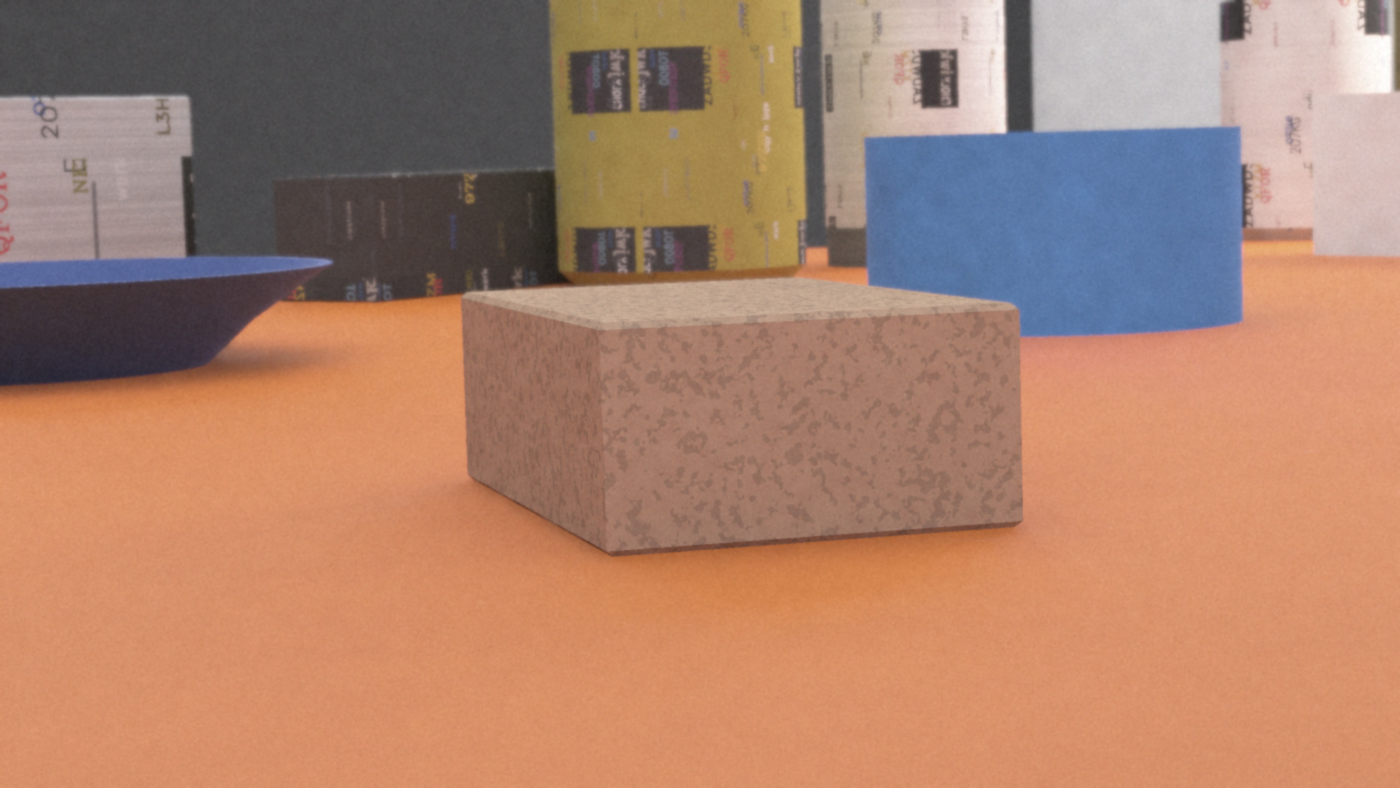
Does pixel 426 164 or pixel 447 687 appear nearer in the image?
pixel 447 687

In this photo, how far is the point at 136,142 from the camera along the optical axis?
0.902m

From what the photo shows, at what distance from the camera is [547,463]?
33.0 centimetres

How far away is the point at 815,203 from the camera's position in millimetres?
2162

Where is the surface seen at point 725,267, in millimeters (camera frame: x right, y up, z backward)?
(8, 42, -873)

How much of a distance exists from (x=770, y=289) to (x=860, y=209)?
2.050ft

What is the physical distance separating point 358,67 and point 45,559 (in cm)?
186.8

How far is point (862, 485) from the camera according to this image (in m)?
0.311

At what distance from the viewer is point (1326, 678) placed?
22.6 centimetres

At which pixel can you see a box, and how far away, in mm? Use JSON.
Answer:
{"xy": [420, 233], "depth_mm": 862}

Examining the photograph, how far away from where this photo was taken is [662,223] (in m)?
0.869

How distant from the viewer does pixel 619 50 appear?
867mm

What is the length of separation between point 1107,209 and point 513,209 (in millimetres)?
328

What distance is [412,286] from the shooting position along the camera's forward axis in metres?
0.859

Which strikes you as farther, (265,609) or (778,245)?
(778,245)

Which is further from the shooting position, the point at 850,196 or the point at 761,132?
the point at 850,196

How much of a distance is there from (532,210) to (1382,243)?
310 mm

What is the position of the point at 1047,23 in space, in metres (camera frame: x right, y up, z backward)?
(0.418, 0.446, -3.170)
